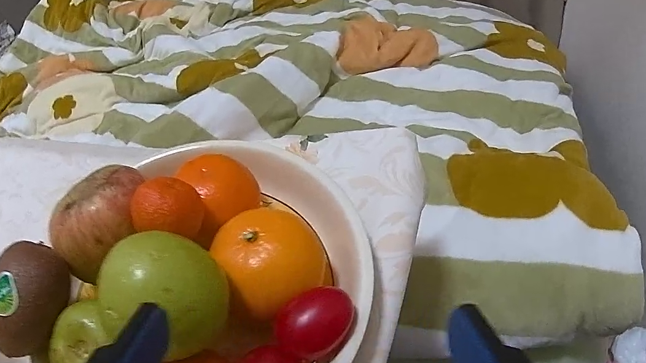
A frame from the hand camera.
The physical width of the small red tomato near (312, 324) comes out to 0.03 meters.
